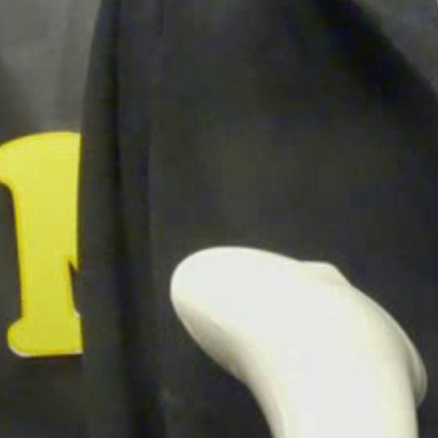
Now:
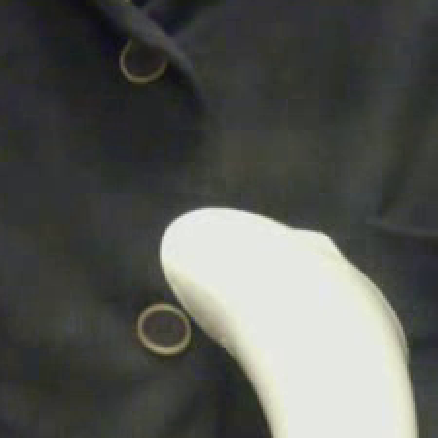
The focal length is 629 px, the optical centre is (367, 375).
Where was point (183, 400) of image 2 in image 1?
out of view
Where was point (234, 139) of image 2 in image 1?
out of view
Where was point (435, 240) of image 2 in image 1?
out of view
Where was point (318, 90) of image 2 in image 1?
out of view
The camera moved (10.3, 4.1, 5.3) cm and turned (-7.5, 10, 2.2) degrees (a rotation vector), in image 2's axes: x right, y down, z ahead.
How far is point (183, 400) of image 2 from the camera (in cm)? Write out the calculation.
Same point in image 1: out of view, so can't triangulate
Depth ≈ 25.2 cm
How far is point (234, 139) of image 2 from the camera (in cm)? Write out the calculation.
Same point in image 1: out of view, so can't triangulate
Depth ≈ 22.7 cm
